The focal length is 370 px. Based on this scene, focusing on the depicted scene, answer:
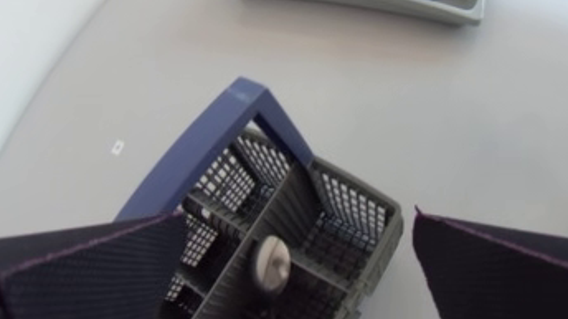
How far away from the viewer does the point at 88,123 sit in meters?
0.476

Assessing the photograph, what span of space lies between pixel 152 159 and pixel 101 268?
1.208 feet

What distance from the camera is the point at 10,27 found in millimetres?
473

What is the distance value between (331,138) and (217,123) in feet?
0.782

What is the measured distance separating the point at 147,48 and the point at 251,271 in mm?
408

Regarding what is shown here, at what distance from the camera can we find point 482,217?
303 millimetres

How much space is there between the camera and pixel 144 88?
0.475 meters

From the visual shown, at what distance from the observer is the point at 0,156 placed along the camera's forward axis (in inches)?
19.97

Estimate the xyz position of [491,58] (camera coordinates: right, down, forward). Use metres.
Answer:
(0.235, -0.111, 0.367)

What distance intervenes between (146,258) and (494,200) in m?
0.315

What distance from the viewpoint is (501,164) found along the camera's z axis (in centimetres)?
31.7

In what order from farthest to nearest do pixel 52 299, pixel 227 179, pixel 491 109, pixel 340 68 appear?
pixel 340 68 → pixel 491 109 → pixel 227 179 → pixel 52 299

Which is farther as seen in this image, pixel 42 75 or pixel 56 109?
pixel 42 75

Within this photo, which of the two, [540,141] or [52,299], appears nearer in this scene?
[52,299]

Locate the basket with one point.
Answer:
(256, 303)

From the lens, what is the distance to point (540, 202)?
29.1cm

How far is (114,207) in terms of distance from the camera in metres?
0.404

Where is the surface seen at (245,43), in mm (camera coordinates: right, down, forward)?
(-51, -148, 464)
